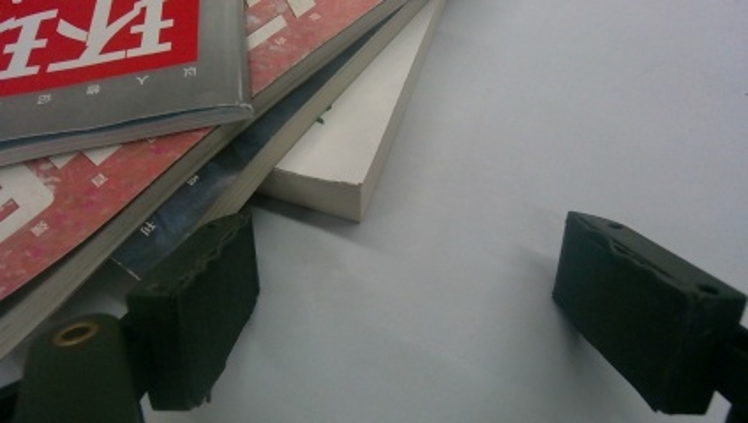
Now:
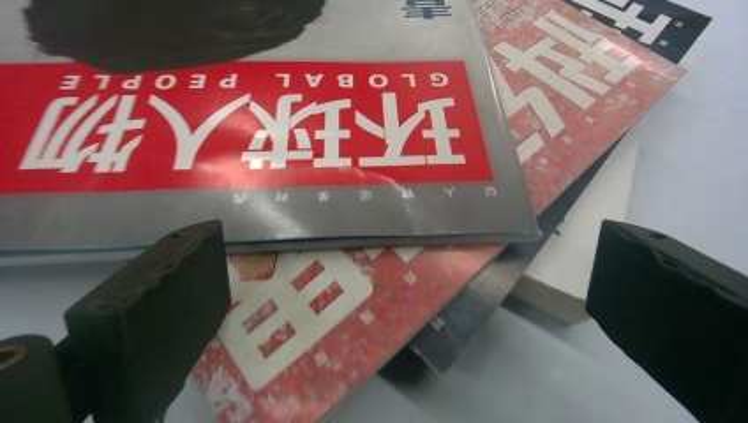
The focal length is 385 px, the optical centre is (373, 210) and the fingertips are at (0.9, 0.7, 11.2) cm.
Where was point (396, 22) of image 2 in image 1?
out of view
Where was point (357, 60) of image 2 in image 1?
out of view
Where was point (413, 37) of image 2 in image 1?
out of view
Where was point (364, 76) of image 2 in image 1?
out of view
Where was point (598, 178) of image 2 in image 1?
[379, 60]
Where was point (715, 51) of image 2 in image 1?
out of view
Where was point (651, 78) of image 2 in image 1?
out of view
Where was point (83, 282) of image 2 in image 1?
out of view
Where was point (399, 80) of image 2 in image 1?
out of view
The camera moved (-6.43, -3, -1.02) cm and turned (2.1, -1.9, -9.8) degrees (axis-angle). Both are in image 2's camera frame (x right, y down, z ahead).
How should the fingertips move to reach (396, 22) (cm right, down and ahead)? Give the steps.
In image 1: out of view, so can't triangulate
Estimated depth ≈ 13.7 cm
Right of the camera = (x - centre x) × depth / focal length = (396 - 373) × 13.7 / 385 = 0.8 cm
Down from the camera = (y - centre y) × depth / focal length = (22 - 210) × 13.7 / 385 = -6.7 cm
From the fingertips = (right, down, depth) - fingertips = (0.8, -6.7, 13.7) - (0.9, 0.7, 11.2) = (-0.1, -7.4, 2.5) cm
Between the fingers? no
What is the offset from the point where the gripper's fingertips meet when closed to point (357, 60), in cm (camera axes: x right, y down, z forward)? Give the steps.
In image 1: out of view, so can't triangulate
Estimated depth ≈ 12.6 cm
Right of the camera = (x - centre x) × depth / focal length = (357 - 373) × 12.6 / 385 = -0.5 cm
Down from the camera = (y - centre y) × depth / focal length = (60 - 210) × 12.6 / 385 = -4.9 cm
From the fingertips = (right, down, depth) - fingertips = (-0.5, -4.9, 12.6) - (0.9, 0.7, 11.2) = (-1.4, -5.6, 1.4) cm
Between the fingers? no
